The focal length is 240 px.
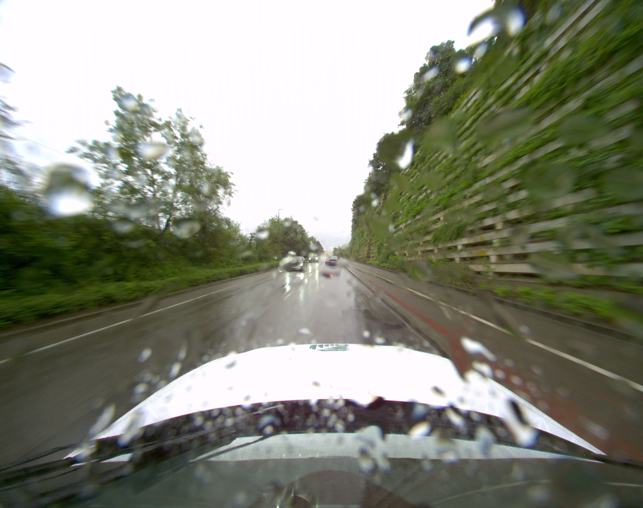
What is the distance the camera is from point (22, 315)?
5016mm

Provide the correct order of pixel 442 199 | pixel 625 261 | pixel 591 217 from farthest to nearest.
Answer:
pixel 442 199
pixel 591 217
pixel 625 261

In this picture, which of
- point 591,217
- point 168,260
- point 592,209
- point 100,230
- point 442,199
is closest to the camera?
point 591,217

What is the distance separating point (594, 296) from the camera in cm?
498

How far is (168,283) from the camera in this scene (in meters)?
9.41

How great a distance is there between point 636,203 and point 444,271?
7.19m

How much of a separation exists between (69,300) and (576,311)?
36.6 ft

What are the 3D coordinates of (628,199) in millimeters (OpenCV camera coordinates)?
(5959, -1035, 4738)

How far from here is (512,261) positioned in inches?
304

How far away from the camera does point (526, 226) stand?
23.9 ft

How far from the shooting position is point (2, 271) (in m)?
5.33

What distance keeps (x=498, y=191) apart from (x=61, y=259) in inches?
534

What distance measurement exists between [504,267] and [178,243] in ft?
51.1

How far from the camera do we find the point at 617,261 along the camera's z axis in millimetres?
4710

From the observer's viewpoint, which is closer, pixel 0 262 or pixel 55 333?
pixel 55 333

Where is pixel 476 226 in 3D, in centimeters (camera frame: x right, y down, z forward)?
(609, -104, 973)

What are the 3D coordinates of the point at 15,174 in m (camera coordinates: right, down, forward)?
(-7.85, -1.93, 6.08)

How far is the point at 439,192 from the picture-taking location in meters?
15.1

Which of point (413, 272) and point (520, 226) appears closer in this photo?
point (520, 226)

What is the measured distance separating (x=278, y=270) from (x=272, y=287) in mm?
12835

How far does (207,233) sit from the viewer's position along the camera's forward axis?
1572 centimetres

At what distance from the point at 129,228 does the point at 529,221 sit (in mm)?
13267
